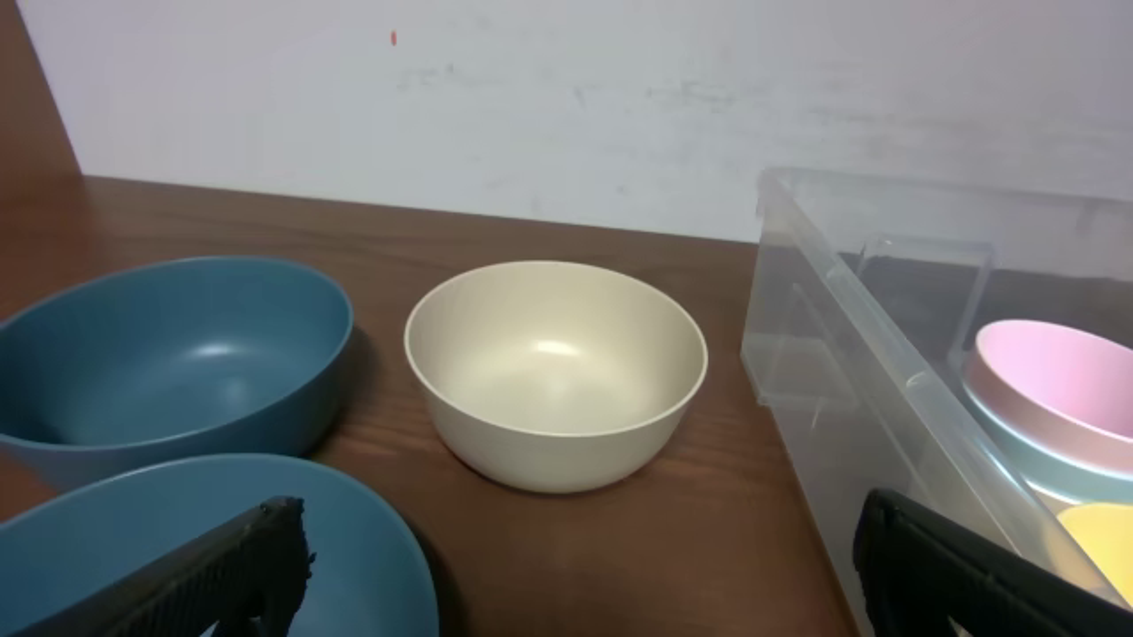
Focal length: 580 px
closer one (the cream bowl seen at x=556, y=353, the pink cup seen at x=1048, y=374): pink cup
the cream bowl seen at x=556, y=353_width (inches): 6.1
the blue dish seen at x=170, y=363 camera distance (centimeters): 35.7
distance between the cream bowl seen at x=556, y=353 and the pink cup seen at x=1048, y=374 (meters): 0.265
